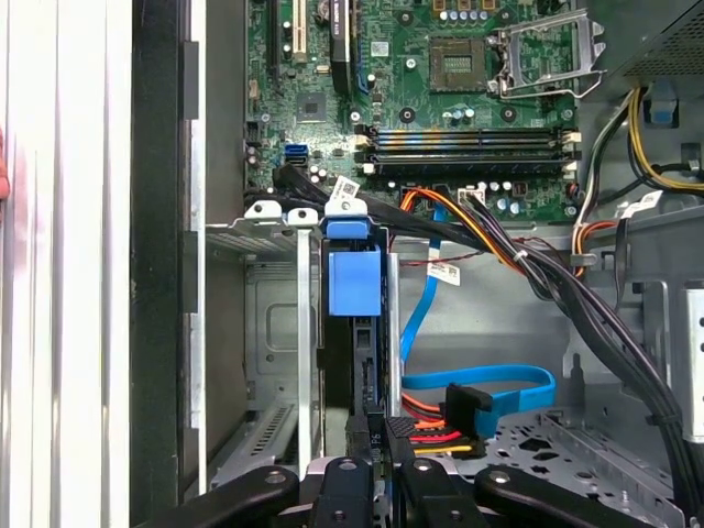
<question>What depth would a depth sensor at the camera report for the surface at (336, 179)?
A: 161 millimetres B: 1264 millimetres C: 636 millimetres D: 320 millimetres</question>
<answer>D</answer>
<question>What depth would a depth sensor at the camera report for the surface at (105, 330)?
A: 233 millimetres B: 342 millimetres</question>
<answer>B</answer>
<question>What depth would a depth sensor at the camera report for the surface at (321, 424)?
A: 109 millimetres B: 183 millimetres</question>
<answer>B</answer>
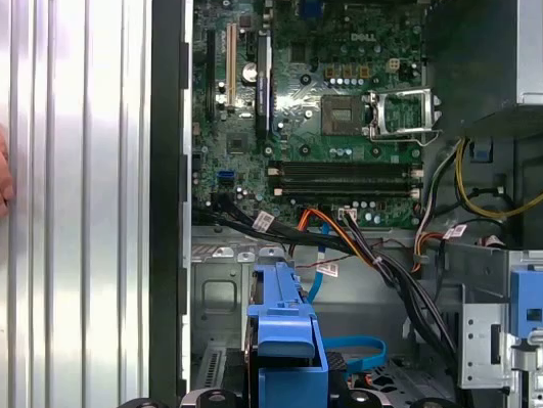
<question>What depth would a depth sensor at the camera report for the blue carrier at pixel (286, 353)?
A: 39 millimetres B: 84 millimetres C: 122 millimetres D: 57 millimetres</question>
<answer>C</answer>
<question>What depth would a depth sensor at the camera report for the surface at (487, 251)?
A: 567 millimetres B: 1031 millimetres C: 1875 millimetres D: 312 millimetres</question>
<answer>D</answer>
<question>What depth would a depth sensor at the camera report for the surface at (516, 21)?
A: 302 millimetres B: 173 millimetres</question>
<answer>A</answer>
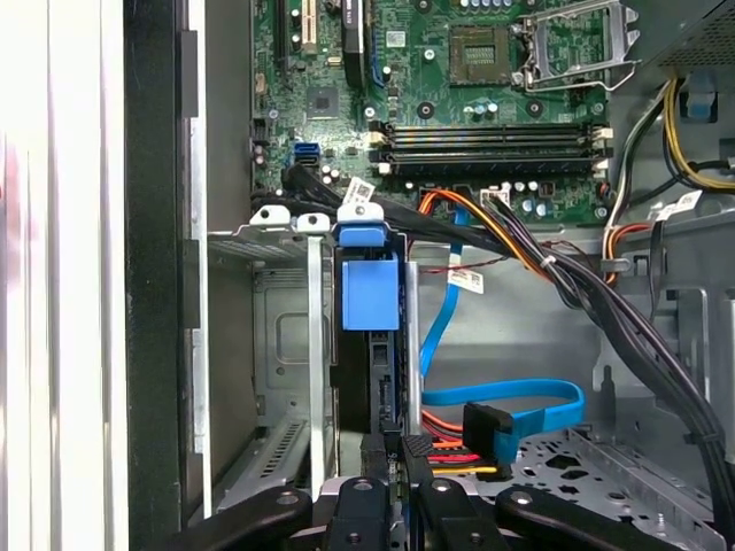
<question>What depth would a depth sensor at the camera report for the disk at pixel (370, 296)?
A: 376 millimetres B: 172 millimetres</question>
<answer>B</answer>
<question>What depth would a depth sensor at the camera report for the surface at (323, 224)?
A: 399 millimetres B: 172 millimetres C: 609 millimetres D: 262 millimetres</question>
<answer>B</answer>
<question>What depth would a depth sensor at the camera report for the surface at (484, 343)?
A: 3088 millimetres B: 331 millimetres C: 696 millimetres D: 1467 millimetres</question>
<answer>B</answer>
